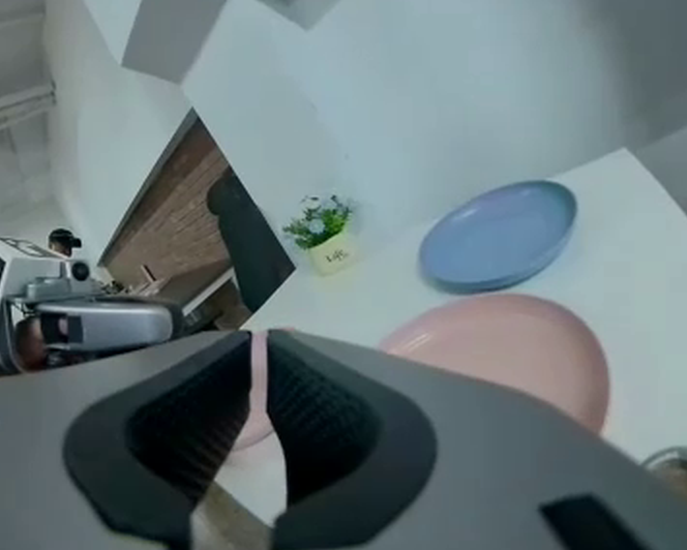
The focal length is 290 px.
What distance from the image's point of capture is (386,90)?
678mm

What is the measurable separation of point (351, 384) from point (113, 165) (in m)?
2.175

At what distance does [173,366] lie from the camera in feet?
0.242

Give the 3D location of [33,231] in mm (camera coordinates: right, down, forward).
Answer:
(-4902, -367, 3065)

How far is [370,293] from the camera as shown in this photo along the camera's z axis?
0.567 metres

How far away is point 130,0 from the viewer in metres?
0.401

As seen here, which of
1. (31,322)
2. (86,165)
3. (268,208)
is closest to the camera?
(31,322)

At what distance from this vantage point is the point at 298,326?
0.596m

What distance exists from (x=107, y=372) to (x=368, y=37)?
82.6cm

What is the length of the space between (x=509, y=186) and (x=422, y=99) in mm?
327

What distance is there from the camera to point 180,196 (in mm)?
1497

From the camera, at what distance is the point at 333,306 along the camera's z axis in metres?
0.594

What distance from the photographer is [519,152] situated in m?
0.652

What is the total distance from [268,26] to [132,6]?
15.44 inches

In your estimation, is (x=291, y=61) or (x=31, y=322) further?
(x=291, y=61)

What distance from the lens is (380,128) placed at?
75.7cm

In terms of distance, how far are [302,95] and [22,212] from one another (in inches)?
217.53

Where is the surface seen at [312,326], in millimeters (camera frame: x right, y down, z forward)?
(-56, 98, 570)

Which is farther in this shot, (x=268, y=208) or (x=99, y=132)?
(x=99, y=132)

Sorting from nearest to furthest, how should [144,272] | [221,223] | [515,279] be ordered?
[515,279], [221,223], [144,272]

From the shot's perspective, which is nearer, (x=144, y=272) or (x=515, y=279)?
(x=515, y=279)

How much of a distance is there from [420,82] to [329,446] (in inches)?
30.56

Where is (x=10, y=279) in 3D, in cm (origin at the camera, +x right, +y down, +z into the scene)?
(-23.7, 2.3, 13.3)
